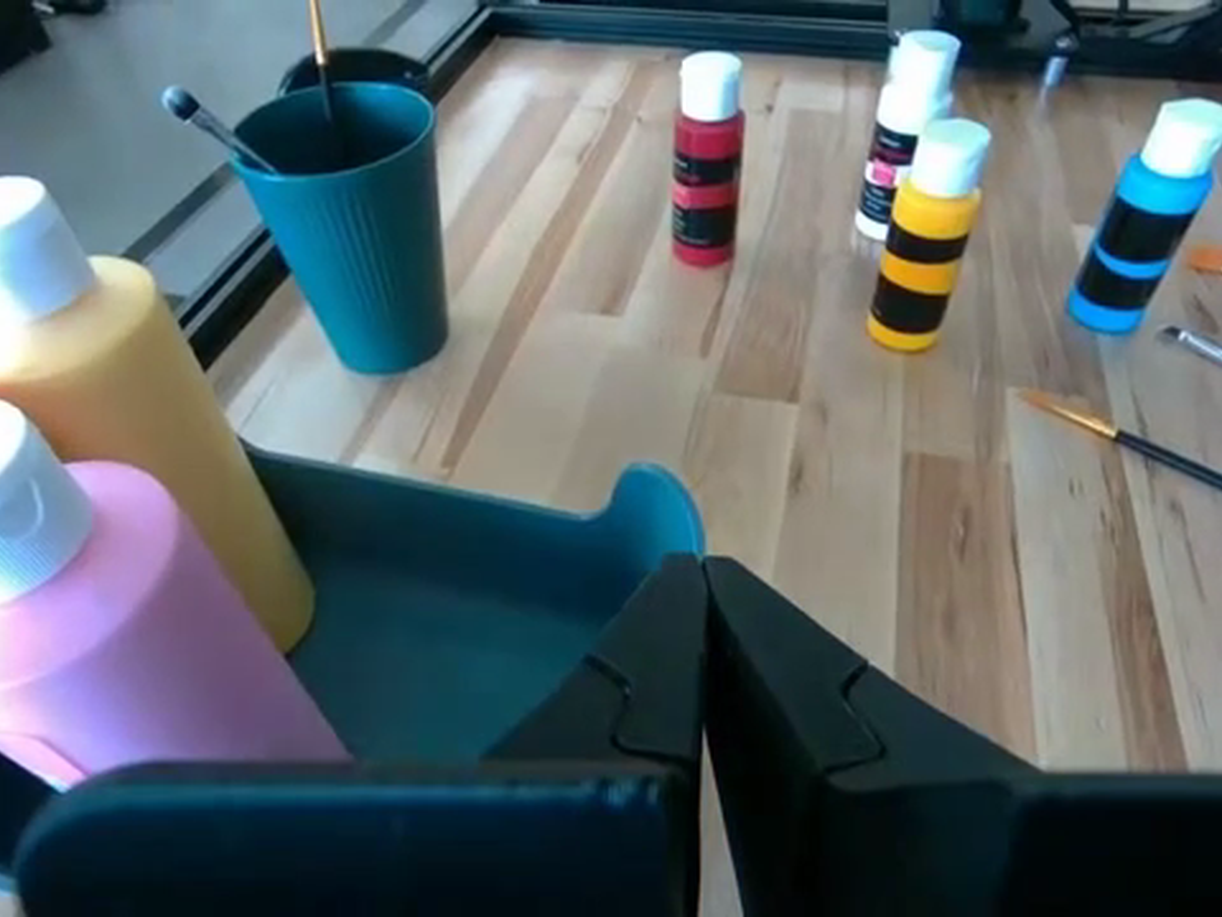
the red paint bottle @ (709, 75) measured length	101 mm.
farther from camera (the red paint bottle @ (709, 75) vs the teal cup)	The red paint bottle.
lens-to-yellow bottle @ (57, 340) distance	181 mm.
